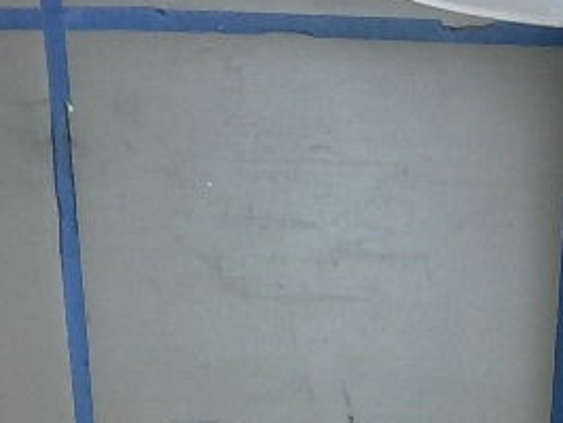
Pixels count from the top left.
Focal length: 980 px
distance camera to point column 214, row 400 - 48 cm.
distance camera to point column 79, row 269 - 48 cm.
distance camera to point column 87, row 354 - 49 cm.
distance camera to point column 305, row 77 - 44 cm.
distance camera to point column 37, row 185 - 47 cm.
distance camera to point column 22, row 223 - 48 cm.
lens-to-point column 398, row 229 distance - 44 cm.
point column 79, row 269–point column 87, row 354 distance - 4 cm.
